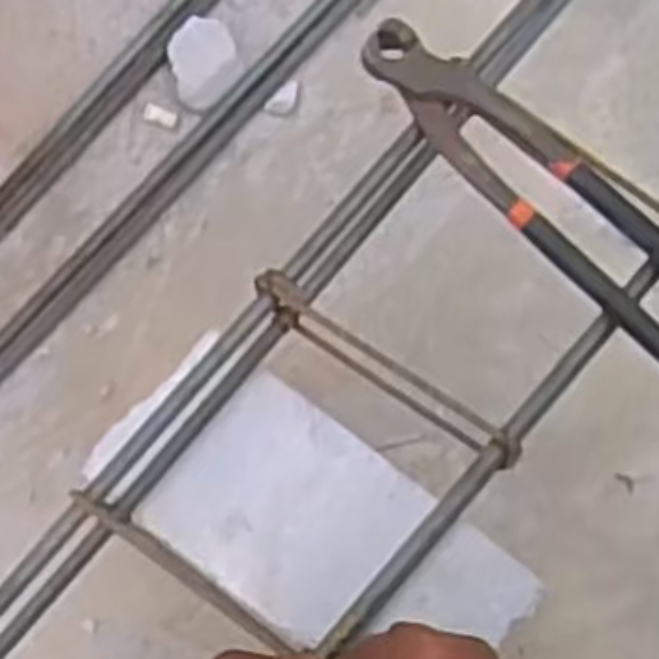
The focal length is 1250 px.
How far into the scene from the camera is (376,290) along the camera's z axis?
0.81 m

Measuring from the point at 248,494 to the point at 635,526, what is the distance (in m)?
0.26

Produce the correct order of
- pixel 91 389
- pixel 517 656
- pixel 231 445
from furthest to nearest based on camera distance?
1. pixel 91 389
2. pixel 517 656
3. pixel 231 445

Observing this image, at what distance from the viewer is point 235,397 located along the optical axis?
65.2cm

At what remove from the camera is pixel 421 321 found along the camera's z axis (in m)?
0.80

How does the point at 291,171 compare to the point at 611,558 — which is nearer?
the point at 611,558

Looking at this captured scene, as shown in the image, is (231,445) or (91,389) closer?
(231,445)

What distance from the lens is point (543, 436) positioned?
0.77 m

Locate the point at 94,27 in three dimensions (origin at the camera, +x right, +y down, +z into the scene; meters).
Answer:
(-0.158, -0.204, 0.881)

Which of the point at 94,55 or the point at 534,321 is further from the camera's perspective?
the point at 94,55

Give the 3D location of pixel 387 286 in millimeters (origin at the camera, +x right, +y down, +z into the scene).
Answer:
(38, -28, 811)

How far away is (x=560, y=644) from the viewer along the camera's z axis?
74.8 centimetres

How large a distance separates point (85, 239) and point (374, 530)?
13.03 inches

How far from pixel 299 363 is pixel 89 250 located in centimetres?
16.0

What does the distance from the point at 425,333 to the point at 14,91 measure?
32.9 cm

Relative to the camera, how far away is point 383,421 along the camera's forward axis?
79.1 centimetres

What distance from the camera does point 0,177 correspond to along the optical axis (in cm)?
86.9

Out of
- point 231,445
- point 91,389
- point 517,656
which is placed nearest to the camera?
point 231,445

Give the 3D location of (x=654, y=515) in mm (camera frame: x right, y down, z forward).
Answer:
(202, 115, 756)

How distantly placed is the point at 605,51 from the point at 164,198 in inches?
12.03

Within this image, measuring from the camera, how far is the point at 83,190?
85.7 cm

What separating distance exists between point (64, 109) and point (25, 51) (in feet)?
0.17

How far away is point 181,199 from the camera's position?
2.778ft
